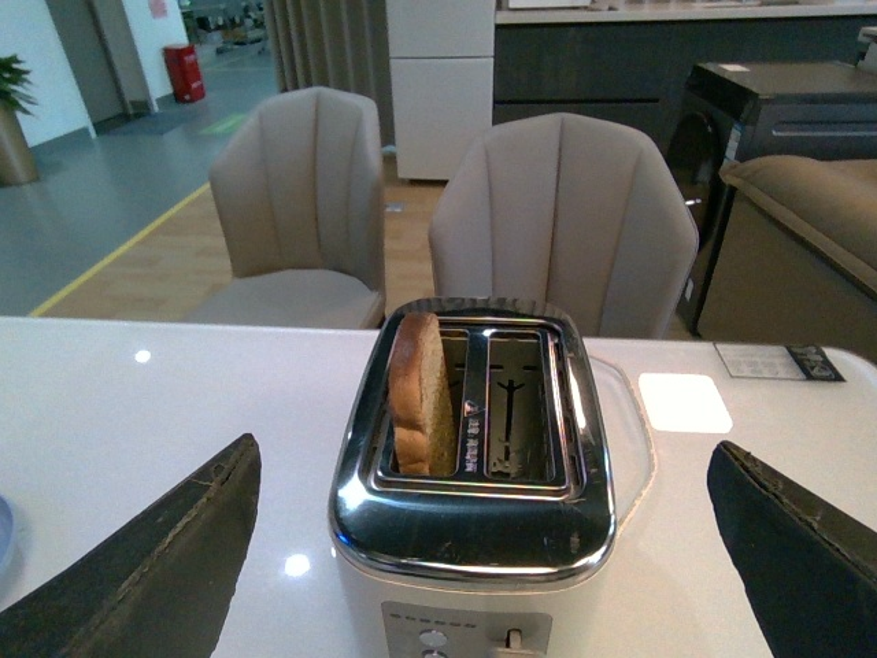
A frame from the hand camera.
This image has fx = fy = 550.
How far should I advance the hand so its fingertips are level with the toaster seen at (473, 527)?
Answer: Approximately 10.9 centimetres.
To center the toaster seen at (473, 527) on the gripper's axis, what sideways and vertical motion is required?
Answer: Go 0.9 centimetres right and 14.6 centimetres down.
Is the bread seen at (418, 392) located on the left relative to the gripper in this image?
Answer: yep
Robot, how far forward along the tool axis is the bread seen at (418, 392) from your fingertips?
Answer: Still 17.1 centimetres.
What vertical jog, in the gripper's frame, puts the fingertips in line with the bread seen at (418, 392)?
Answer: It's 10.9 centimetres down in the gripper's frame.
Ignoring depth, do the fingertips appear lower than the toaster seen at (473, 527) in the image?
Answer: Nope.
